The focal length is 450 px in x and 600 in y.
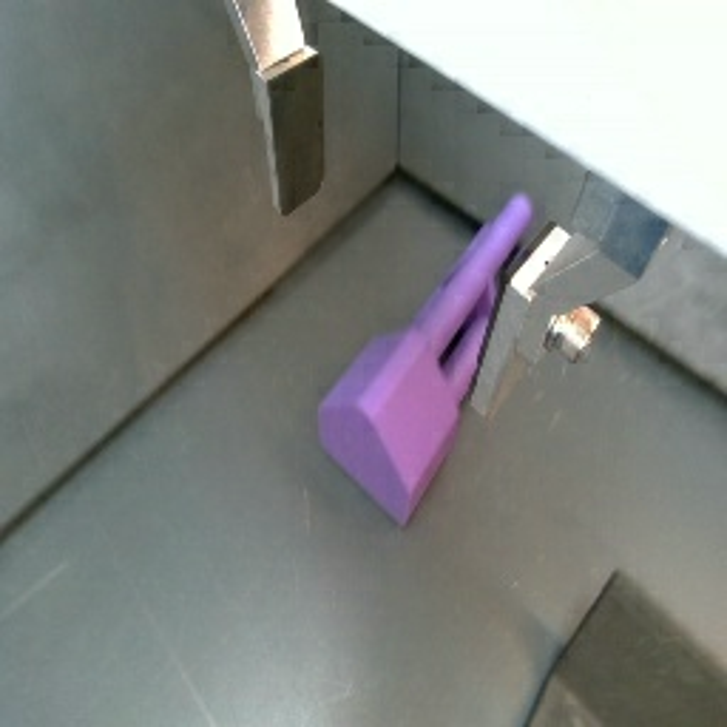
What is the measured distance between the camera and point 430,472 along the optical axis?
203mm

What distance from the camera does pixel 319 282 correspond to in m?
0.281

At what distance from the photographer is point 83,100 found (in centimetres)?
21.4

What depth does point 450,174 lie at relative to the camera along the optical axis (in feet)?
0.983

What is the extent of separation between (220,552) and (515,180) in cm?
23.5

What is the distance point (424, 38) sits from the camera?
8.0cm

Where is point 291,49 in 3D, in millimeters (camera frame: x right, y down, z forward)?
(-21, -77, 142)

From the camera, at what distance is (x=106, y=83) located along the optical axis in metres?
0.219

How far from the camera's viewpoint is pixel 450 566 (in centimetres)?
20.1

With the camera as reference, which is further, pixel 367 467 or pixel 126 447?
pixel 126 447

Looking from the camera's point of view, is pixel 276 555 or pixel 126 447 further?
pixel 126 447

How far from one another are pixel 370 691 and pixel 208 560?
8.4 cm

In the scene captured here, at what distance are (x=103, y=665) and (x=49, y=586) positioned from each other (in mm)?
41

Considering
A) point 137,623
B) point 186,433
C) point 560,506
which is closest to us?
point 137,623

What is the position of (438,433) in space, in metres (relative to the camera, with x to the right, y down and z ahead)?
(0.037, 0.022, 0.198)

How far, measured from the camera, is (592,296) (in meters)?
0.099

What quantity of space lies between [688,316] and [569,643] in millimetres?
151

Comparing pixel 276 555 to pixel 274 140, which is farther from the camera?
pixel 276 555

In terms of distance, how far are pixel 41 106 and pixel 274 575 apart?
0.195 metres

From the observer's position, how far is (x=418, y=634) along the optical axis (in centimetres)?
18.8

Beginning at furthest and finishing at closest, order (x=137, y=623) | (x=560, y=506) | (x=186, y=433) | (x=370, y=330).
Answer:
1. (x=370, y=330)
2. (x=186, y=433)
3. (x=560, y=506)
4. (x=137, y=623)

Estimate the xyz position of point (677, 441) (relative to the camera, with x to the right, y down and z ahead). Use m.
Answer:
(0.167, 0.029, 0.228)

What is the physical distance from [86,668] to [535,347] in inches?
7.85
